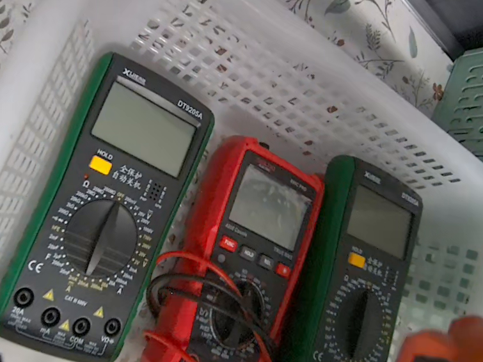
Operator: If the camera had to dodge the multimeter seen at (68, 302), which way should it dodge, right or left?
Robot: right
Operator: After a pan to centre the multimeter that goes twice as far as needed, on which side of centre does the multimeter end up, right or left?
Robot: right
